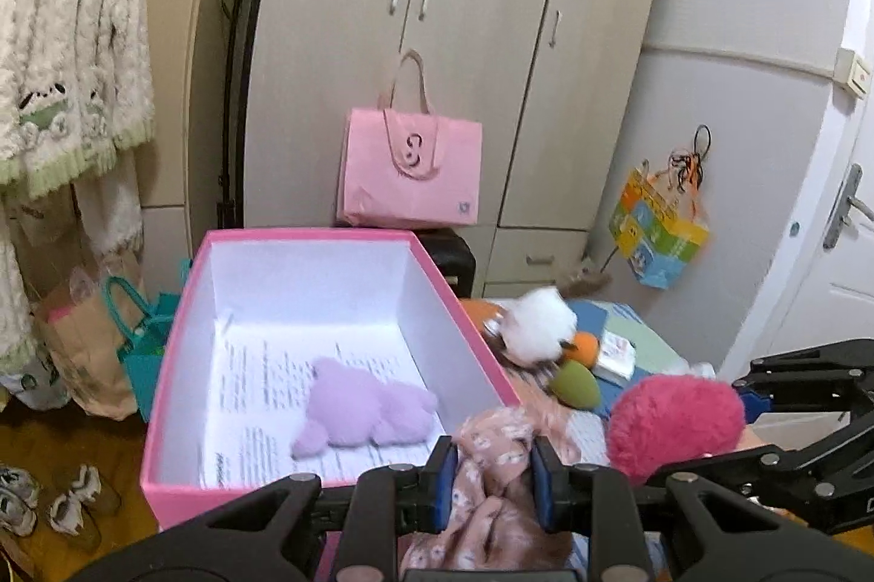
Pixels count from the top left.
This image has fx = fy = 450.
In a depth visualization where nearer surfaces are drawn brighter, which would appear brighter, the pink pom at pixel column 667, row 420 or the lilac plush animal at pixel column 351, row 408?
the pink pom
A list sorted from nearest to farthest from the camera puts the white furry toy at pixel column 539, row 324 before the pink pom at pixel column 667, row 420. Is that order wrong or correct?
wrong
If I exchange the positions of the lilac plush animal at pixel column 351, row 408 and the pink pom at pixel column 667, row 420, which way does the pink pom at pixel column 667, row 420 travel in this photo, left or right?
left
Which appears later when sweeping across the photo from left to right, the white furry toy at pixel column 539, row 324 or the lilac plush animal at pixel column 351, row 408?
the white furry toy
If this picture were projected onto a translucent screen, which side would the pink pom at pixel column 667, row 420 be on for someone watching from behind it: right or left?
left
